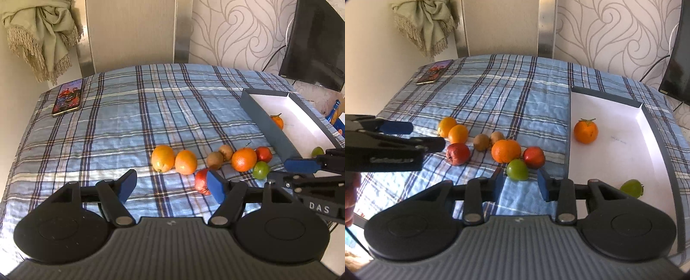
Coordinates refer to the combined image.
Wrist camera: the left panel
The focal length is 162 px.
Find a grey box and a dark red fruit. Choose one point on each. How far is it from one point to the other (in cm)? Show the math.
Grey box: at (269, 134), depth: about 25.6 cm
Dark red fruit: at (201, 181), depth: about 18.0 cm
Gap across the image: about 15.4 cm
Depth gap = 25.6 - 18.0 = 7.6 cm
Total distance = sqrt(gap across the image^2 + depth gap^2) = sqrt(15.4^2 + 7.6^2) = 17.2 cm
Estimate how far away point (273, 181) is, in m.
0.163
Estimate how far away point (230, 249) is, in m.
0.043
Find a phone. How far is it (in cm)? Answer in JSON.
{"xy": [67, 100], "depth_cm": 32.9}
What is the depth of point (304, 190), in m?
0.106
